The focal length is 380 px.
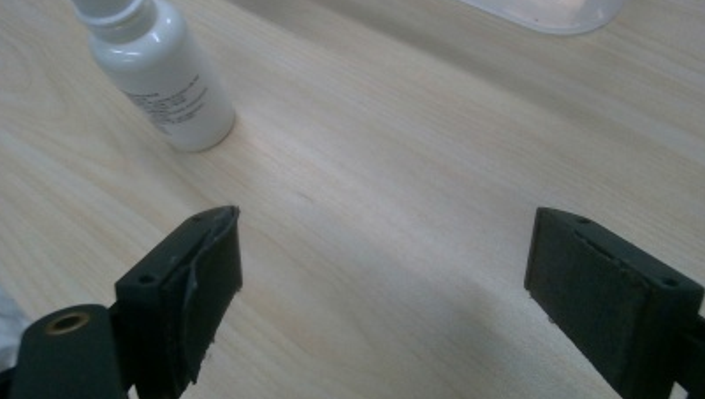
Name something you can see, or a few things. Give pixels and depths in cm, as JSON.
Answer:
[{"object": "small white bottle", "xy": [162, 76], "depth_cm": 12.1}]

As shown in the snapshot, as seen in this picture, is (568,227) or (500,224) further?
(500,224)

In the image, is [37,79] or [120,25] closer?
[120,25]

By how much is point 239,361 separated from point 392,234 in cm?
6.6

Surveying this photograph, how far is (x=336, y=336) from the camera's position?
12.5 cm

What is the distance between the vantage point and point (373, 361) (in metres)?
0.12

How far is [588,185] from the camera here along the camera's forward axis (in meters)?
0.14

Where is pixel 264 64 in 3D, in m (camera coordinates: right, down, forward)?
(-0.040, -0.062, 0.174)

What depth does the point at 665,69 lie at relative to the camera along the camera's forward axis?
0.16 meters

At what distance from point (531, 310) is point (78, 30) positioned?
0.791 ft

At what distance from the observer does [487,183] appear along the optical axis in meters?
0.14

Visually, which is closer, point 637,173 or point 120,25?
point 120,25

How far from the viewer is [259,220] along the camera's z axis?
143 mm

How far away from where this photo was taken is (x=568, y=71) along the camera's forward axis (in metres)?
0.16

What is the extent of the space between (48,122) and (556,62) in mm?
225

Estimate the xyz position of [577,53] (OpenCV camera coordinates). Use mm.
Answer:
(97, -63, 166)

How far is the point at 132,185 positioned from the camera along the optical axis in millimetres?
152
